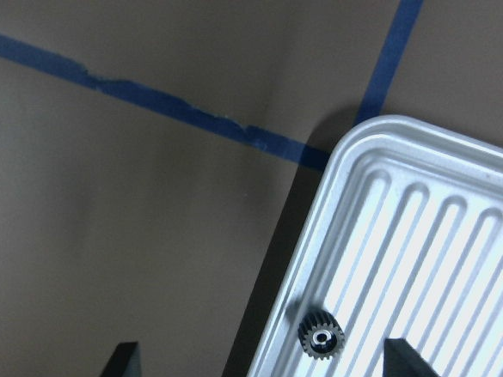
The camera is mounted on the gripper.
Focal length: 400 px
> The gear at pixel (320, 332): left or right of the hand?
Right.
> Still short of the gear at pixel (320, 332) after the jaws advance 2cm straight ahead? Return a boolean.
True
